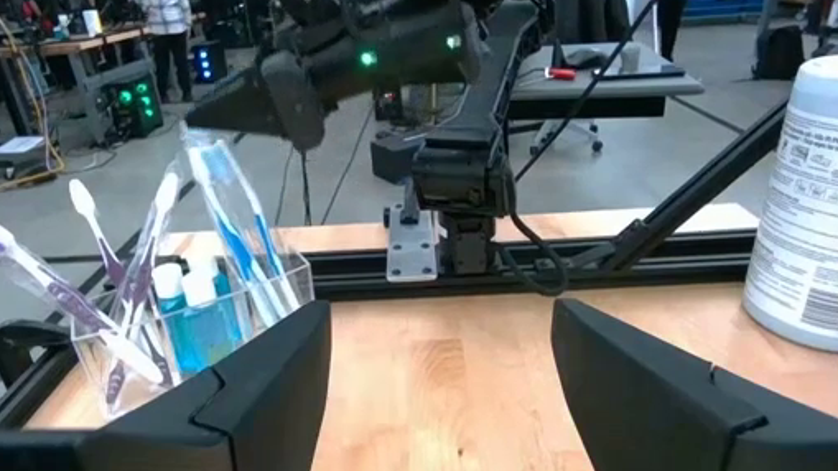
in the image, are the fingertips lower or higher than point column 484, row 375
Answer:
higher
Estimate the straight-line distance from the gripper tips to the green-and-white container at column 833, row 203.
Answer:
40.8cm
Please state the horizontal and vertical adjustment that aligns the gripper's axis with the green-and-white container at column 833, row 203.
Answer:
30.6cm right, then 5.9cm down
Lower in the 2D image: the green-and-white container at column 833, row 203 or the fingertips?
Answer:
the fingertips
